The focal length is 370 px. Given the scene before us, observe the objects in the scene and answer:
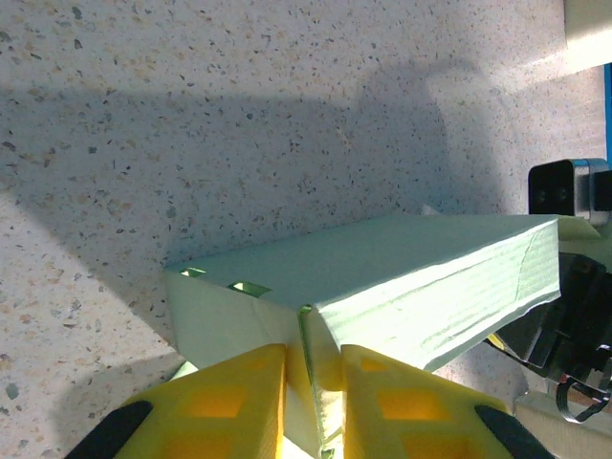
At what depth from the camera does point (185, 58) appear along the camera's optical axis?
167mm

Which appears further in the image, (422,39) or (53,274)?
(422,39)

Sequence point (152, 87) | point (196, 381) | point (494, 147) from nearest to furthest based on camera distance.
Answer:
1. point (196, 381)
2. point (152, 87)
3. point (494, 147)

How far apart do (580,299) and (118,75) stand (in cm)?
24.7

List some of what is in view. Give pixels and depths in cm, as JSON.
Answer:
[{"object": "box", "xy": [382, 268], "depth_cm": 11.5}]

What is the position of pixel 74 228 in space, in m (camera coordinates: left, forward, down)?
(0.089, 0.142, 0.000)

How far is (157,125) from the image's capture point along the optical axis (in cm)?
16.0

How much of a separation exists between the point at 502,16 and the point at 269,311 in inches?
15.38

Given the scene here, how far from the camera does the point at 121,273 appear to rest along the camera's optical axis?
15.2cm

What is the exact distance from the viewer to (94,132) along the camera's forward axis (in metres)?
0.15

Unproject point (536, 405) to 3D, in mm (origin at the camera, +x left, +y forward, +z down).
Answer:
(-223, 355, 171)

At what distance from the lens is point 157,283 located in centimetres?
16.1

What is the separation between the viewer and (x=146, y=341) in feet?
0.52

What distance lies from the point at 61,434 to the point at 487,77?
0.39m

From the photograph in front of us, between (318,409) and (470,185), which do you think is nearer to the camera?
(318,409)

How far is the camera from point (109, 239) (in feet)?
0.49

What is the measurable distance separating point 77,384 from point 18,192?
7.6 centimetres

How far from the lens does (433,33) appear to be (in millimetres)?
282
